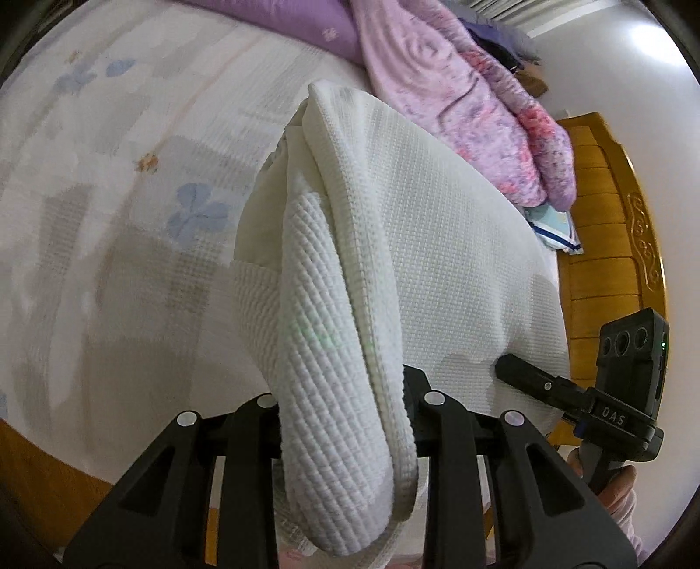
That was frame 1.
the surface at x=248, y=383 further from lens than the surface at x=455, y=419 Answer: yes
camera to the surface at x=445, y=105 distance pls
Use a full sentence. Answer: Relative to the camera, the surface at x=445, y=105 sits at a depth of 528 mm.
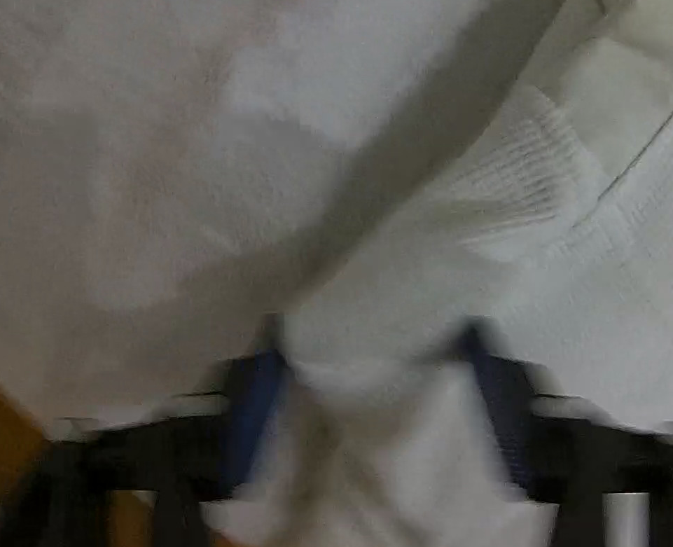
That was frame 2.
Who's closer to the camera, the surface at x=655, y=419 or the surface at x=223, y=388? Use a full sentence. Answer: The surface at x=655, y=419 and the surface at x=223, y=388 differ in depth, and the closer of them is the surface at x=223, y=388.
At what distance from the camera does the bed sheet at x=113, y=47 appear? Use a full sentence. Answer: The image puts the bed sheet at x=113, y=47 at a depth of 93 mm.
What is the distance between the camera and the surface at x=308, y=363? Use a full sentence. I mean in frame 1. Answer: The z-distance from the camera to the surface at x=308, y=363 is 69 mm.
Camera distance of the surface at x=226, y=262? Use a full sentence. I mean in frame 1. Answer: The camera is separated from the surface at x=226, y=262 by 311 mm.
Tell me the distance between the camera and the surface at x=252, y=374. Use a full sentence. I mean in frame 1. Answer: The surface at x=252, y=374 has a depth from the camera of 311 mm.
